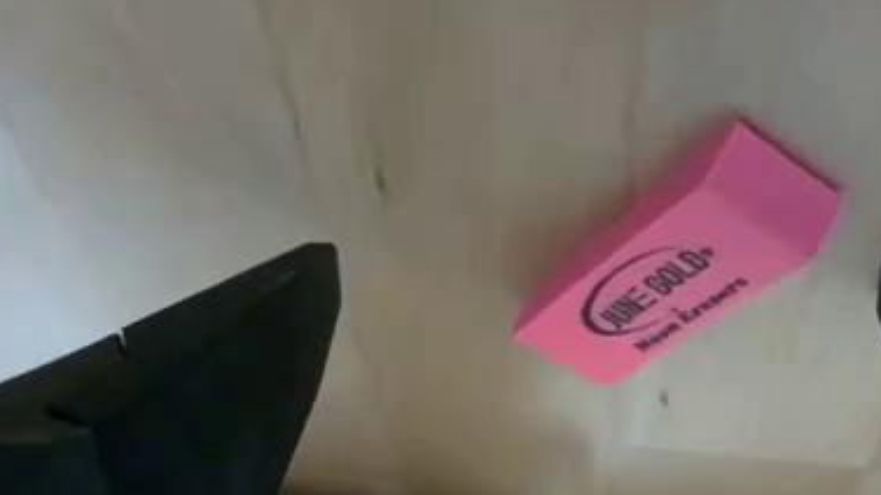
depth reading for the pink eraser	4 in.
